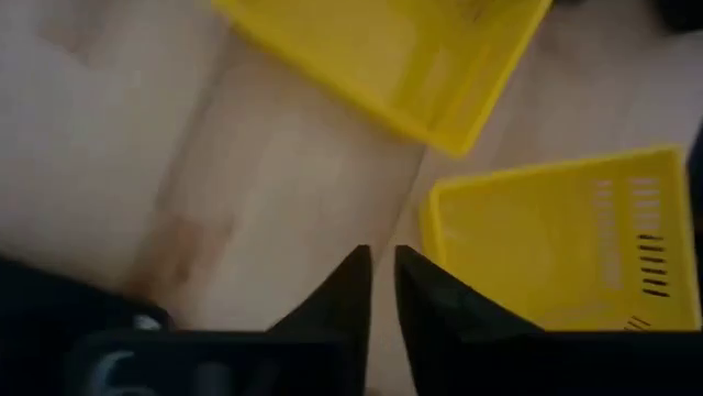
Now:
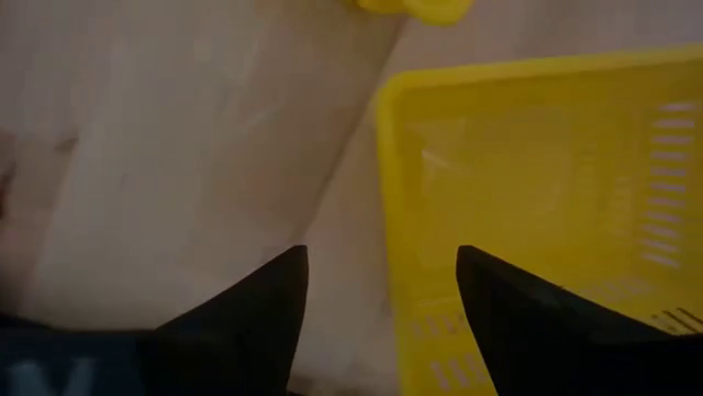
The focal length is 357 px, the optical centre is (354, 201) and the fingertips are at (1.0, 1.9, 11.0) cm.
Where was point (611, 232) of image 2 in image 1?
[583, 273]
